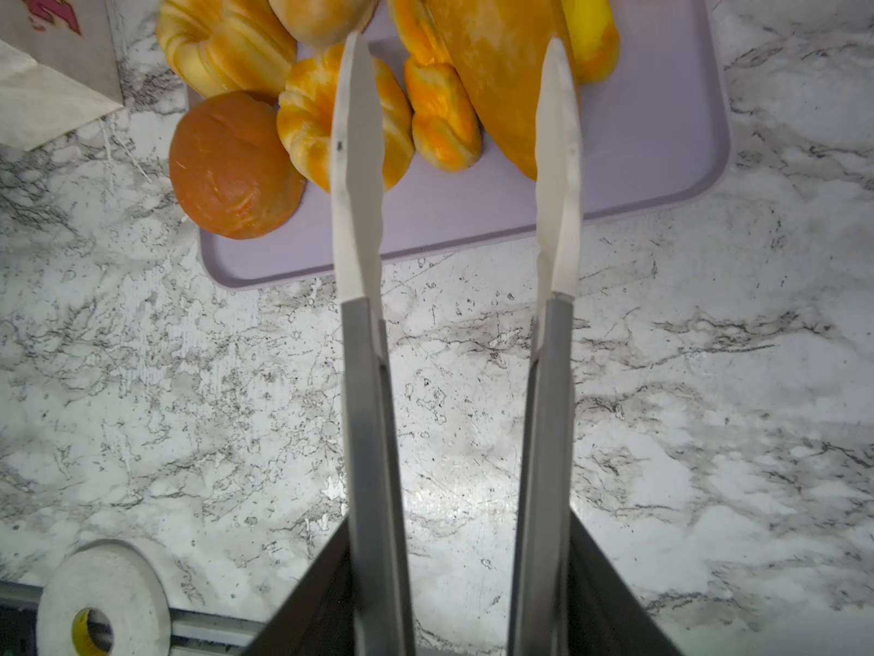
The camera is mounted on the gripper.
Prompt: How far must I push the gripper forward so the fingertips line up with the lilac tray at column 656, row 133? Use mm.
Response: 201 mm

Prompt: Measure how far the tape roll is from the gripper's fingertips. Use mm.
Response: 379 mm

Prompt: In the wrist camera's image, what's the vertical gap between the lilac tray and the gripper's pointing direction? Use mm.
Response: 79 mm up

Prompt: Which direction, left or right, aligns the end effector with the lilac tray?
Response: right

